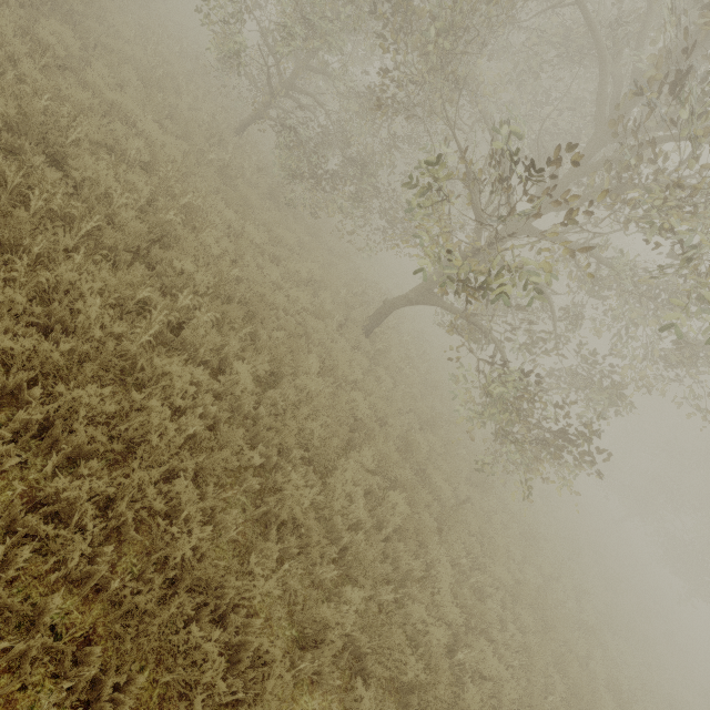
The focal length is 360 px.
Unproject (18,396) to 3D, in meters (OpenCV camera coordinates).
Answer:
(-3.29, 0.41, 3.47)

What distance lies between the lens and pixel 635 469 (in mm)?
29188

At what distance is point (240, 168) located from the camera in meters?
11.1

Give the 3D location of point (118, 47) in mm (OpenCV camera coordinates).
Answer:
(-5958, -7744, 8930)

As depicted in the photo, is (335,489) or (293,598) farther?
(335,489)

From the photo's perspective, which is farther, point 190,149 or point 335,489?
point 190,149

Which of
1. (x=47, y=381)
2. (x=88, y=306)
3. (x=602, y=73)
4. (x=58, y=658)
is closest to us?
(x=58, y=658)

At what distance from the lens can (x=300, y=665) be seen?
391 centimetres

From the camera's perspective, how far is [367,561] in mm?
5059

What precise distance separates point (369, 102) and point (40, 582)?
39.0 feet

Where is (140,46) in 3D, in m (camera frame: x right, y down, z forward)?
(-6.56, -9.44, 10.85)

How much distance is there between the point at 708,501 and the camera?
23531mm

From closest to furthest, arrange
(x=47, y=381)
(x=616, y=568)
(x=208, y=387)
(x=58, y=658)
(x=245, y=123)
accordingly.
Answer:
(x=58, y=658) < (x=47, y=381) < (x=208, y=387) < (x=245, y=123) < (x=616, y=568)

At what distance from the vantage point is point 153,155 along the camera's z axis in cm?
743

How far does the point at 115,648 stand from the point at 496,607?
7.45 meters

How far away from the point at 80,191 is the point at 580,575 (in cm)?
1817

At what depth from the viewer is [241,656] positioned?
11.4 feet

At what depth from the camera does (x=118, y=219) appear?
17.9 ft

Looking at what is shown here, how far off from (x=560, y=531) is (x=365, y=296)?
12522 millimetres

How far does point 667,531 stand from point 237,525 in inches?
1357

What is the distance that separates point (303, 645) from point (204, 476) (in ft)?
7.53

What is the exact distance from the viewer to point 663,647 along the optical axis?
678 inches

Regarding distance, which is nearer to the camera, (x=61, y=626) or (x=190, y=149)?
(x=61, y=626)
